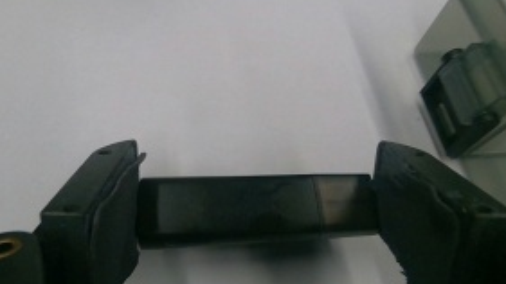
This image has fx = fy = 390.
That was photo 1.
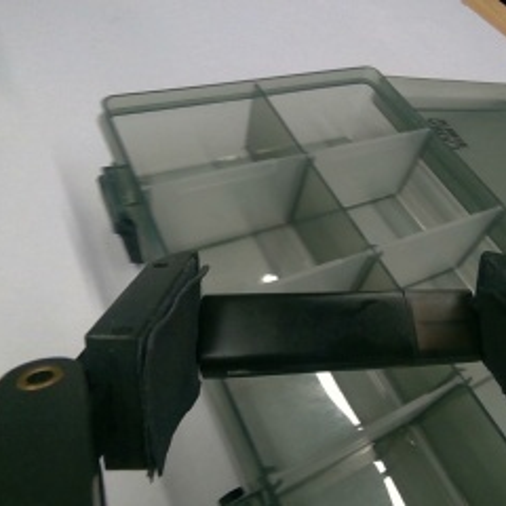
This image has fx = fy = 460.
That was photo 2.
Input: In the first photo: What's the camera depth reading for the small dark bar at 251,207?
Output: Roughly 0.086 metres
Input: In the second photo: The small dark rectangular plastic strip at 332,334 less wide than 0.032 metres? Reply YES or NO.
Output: YES
